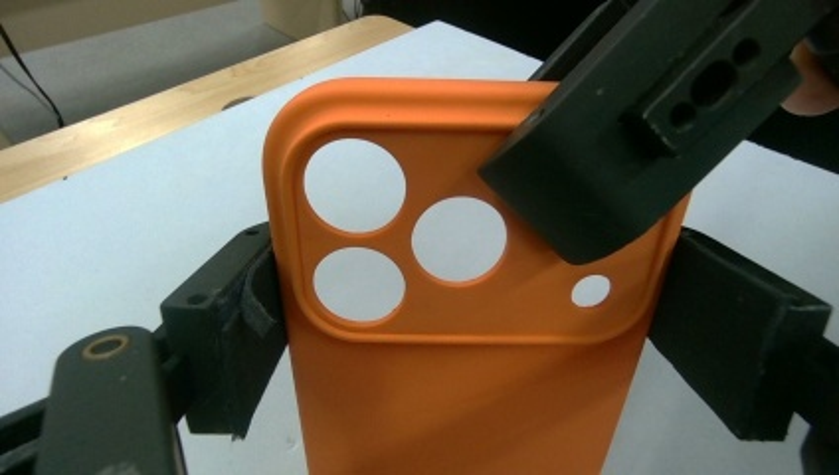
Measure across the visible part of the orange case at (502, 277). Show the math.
Physical span ≈ 7.2 cm
Endpoints: (281, 277), (659, 277)
Apparent span = 659 - 281 = 378 px
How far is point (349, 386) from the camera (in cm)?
9.2
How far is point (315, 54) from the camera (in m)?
0.476
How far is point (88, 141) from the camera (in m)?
0.354
